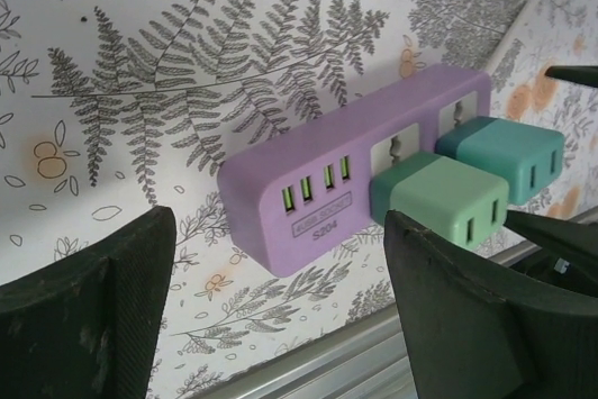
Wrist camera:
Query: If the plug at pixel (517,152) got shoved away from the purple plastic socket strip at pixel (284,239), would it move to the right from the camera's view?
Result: yes
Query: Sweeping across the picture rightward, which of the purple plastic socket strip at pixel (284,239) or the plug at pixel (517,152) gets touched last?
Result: the plug
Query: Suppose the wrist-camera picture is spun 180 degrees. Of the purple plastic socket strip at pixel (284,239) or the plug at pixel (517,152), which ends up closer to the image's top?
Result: the purple plastic socket strip
